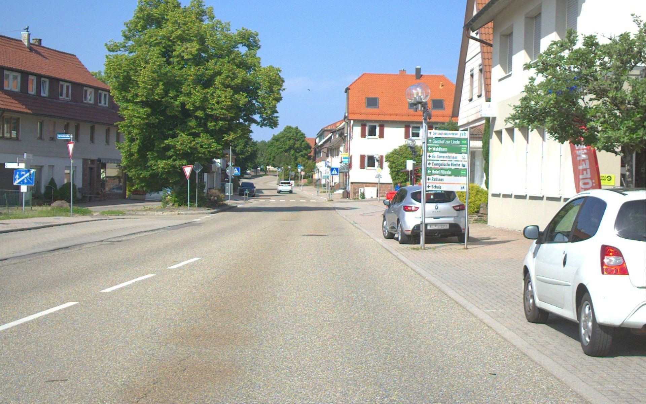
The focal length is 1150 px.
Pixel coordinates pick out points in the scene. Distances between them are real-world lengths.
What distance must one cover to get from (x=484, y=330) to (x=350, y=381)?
3.41 m

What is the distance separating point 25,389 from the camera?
8774 millimetres

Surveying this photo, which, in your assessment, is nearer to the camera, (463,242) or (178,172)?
(463,242)

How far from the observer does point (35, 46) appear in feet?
258

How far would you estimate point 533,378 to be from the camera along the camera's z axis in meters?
9.27

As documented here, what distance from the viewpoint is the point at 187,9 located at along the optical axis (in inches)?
2519

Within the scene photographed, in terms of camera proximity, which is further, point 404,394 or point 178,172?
point 178,172

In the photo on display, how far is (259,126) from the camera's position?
62700 mm

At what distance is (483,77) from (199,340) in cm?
3971

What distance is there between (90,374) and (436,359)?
3019mm

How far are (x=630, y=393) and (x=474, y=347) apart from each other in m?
2.54

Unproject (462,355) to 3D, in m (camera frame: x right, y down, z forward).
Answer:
(1.28, 1.42, 10.49)

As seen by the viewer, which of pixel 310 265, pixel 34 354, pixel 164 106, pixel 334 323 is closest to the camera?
pixel 34 354

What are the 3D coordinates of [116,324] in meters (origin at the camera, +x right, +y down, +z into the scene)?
(-2.25, 1.38, 12.71)

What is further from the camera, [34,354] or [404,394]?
[34,354]

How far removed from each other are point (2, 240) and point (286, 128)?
36.8 meters

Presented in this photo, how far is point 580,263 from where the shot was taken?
1055 cm

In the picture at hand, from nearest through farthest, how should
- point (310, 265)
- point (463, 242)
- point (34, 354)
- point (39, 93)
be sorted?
point (34, 354)
point (310, 265)
point (463, 242)
point (39, 93)

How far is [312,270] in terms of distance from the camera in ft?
68.5

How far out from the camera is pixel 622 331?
31.7 ft

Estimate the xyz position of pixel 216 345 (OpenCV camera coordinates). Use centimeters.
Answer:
(-102, 142, 1122)

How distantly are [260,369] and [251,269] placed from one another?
1131 centimetres

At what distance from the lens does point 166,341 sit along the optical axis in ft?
37.3
